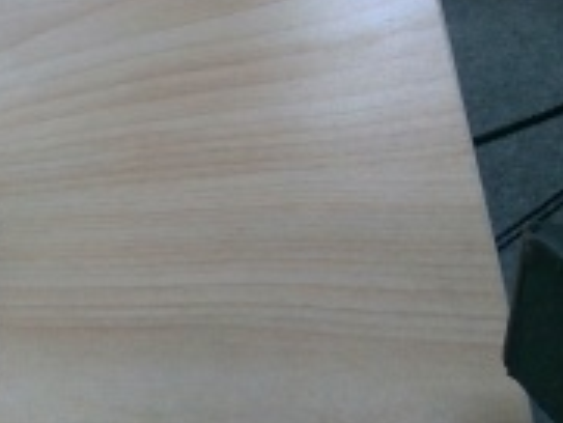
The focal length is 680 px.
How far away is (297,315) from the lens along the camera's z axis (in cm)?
13.4

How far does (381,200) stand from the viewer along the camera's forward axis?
0.15 meters

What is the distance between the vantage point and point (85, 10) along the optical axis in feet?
0.70

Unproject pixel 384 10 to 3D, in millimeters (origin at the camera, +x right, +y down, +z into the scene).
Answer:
(27, -55, 191)

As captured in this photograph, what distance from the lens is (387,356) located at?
5.01 inches

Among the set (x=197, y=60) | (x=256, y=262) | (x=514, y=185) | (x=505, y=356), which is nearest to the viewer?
(x=505, y=356)

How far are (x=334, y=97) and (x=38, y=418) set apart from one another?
10.2cm

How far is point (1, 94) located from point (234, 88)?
7.0 cm

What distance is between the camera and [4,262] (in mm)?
150

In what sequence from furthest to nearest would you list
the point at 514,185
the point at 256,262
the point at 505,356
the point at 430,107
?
1. the point at 514,185
2. the point at 430,107
3. the point at 256,262
4. the point at 505,356

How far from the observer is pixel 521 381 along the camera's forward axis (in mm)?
112

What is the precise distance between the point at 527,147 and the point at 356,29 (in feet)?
2.99

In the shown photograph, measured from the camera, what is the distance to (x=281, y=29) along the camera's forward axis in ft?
0.63

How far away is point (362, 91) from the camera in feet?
0.56

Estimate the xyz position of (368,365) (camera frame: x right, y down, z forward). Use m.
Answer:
(0.016, 0.028, 0.126)

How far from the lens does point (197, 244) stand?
0.15 meters

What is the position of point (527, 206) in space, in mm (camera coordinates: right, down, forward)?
(330, -6, 970)

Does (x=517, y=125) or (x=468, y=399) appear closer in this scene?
(x=468, y=399)

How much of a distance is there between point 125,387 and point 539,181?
3.109ft

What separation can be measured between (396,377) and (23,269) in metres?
0.09

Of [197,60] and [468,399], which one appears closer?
[468,399]

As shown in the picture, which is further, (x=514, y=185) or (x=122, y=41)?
(x=514, y=185)

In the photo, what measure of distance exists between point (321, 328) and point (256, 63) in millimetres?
83
